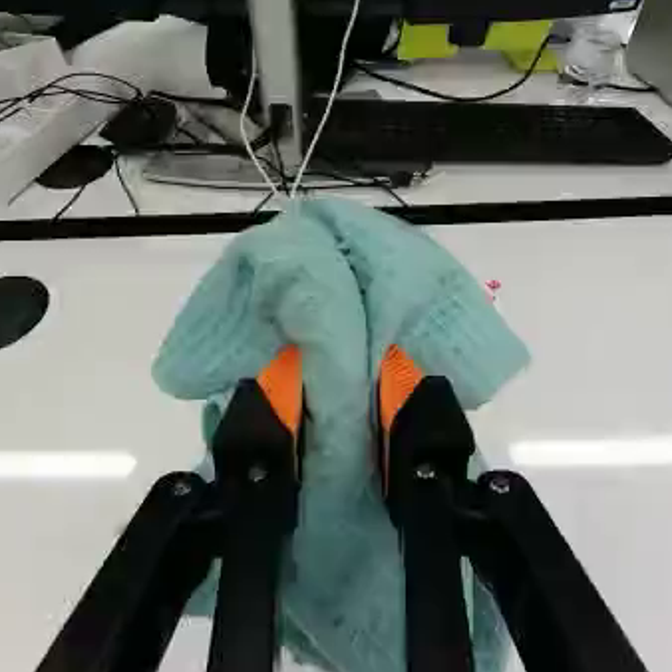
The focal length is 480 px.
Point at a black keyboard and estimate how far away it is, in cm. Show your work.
Position in the image: (368, 130)
Edges: (325, 129), (667, 138)
Size in pixels = sqrt((667 - 325)^2 + (138 - 129)^2) = 342 px
True size ≈ 41.3 cm
Distance = focal length * true size / size in pixels = 480 * 41.3 / 342 = 58.0 cm
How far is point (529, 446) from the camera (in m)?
0.345
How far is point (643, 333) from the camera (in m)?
0.413
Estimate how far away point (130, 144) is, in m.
0.563
